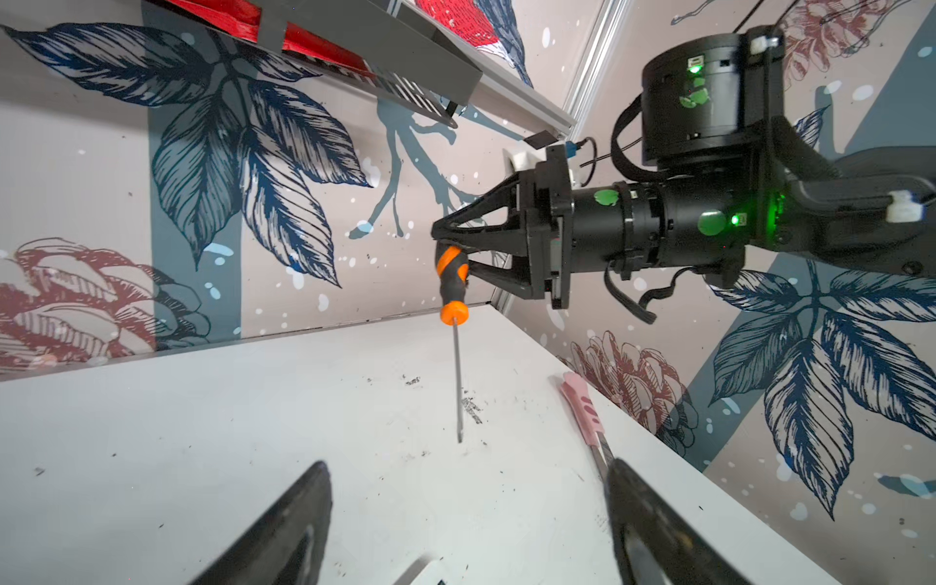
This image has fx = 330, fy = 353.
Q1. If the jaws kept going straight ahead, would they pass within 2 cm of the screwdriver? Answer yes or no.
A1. Yes.

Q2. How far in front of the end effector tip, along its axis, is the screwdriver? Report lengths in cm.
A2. Around 16.3 cm.

